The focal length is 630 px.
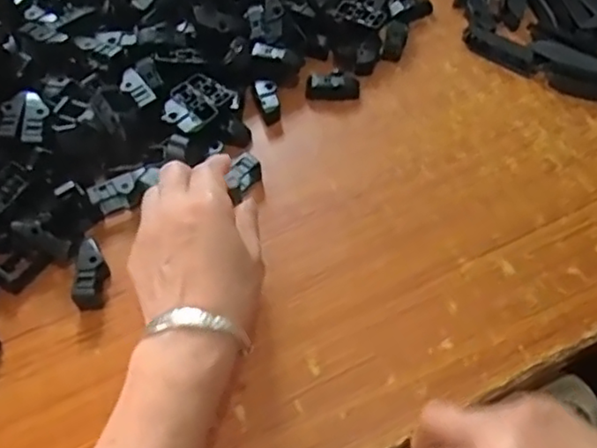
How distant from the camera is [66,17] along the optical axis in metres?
0.557

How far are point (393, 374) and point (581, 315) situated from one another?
13.9cm

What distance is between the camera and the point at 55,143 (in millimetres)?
481

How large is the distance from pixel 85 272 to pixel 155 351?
0.124 metres

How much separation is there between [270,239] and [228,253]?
110 mm

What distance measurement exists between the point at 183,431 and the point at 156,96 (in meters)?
0.293

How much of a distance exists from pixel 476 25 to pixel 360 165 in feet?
0.603

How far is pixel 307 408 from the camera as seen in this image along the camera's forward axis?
0.412 m

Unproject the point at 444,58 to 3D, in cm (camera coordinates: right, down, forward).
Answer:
(13.4, -15.2, 58.0)

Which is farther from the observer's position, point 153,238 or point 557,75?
point 557,75

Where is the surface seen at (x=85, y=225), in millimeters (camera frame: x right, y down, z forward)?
(-167, 1, 490)

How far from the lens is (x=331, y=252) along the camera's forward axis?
47.7 centimetres

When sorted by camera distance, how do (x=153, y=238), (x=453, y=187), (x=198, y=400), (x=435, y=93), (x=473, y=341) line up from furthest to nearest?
(x=435, y=93) > (x=453, y=187) > (x=473, y=341) > (x=153, y=238) > (x=198, y=400)

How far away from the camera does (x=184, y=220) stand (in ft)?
1.229

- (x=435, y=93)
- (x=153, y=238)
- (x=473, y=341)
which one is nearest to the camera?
(x=153, y=238)

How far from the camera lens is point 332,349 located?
0.433 meters

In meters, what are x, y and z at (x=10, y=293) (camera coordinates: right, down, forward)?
(-0.211, 0.051, 0.459)

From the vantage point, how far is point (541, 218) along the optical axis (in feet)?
1.591

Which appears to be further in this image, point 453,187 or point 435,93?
point 435,93

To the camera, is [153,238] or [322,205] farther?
[322,205]

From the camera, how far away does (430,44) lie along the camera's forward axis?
0.588 m

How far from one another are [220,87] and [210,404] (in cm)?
28.4

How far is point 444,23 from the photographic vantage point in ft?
1.976
